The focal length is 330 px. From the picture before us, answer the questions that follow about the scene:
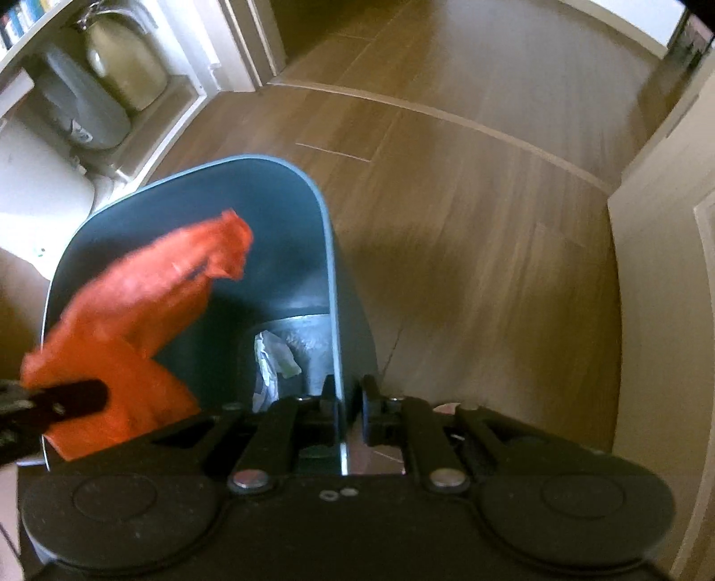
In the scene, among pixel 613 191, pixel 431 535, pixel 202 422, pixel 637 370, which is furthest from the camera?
pixel 613 191

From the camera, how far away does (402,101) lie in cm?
48.1

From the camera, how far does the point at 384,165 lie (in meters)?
0.462

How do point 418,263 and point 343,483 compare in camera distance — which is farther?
point 418,263

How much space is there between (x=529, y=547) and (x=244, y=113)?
692 millimetres

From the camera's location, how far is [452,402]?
39.7 cm

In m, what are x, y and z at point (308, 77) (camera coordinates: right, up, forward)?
(-0.071, 0.498, 0.517)

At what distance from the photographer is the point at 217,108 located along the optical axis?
0.536 m

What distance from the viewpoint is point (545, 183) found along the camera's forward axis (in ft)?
1.407

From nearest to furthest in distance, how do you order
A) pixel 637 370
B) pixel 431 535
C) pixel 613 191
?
pixel 431 535 → pixel 637 370 → pixel 613 191

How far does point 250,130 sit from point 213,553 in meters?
0.631

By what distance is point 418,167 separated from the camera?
1.492ft

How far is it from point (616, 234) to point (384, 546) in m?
0.569

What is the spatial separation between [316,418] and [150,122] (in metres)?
0.694

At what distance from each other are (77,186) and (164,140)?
8.06 inches

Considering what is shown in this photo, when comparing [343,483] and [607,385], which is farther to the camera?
[607,385]

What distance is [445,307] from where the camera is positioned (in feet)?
1.368

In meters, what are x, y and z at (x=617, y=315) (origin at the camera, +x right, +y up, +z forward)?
(0.390, 0.034, 0.383)

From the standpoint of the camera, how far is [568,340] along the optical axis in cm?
38.8

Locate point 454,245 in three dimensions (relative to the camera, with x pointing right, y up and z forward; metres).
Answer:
(0.142, 0.123, 0.429)

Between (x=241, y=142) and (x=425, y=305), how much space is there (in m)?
0.415

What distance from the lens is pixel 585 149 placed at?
0.433 meters

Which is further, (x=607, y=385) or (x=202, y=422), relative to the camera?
(x=607, y=385)
